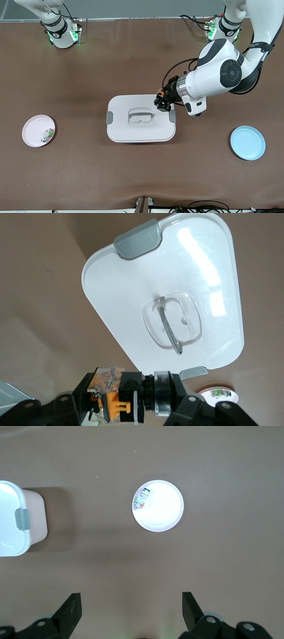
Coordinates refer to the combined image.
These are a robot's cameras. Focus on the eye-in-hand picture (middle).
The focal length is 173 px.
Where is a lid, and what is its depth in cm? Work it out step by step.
Position in the image: (199, 279)
Opposite edges: (99, 315), (238, 282)
Apparent span = √((238 − 99)² + (315 − 282)²) = 143 px
Physical span ≈ 23.7 cm
Distance = focal length × physical span ÷ apparent span = 173 × 23.7 ÷ 143 = 28.7 cm
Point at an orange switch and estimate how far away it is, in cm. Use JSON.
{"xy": [116, 404], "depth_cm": 12.4}
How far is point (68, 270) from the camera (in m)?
0.418
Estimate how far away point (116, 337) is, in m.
0.343
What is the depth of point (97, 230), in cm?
36.5
